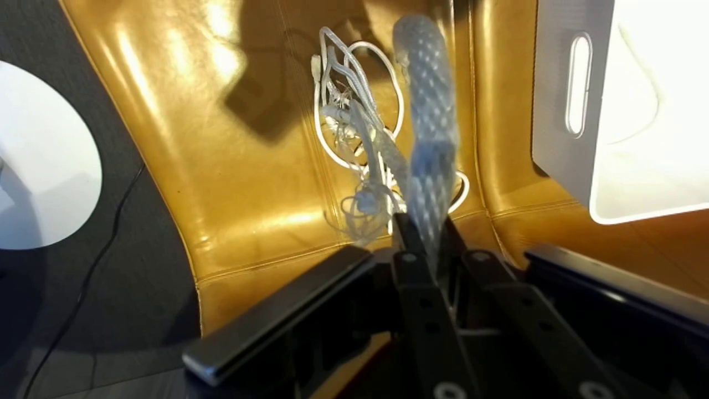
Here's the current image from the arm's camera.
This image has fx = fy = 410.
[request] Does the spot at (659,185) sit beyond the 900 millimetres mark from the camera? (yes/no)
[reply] no
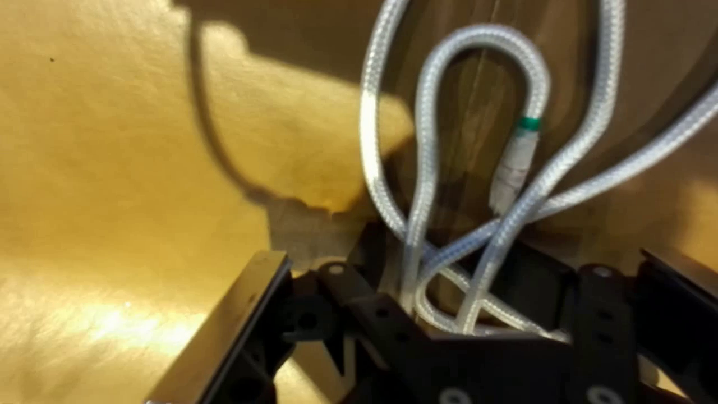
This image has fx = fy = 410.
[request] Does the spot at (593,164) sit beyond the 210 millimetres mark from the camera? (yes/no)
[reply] no
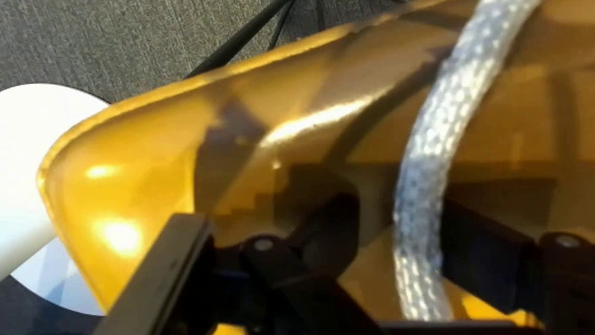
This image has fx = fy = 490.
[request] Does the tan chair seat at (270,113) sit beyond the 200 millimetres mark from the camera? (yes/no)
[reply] no
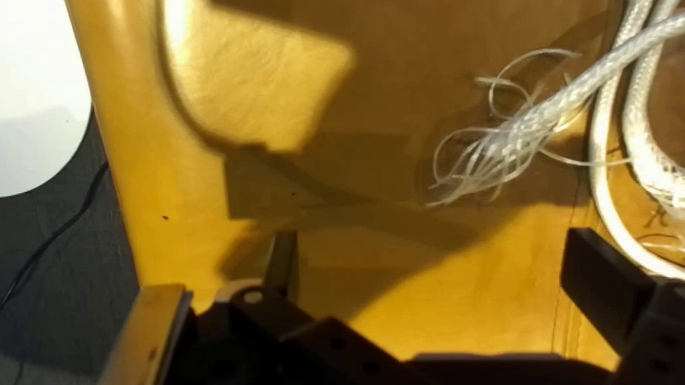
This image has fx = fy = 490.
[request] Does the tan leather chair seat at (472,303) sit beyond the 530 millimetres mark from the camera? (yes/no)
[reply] no
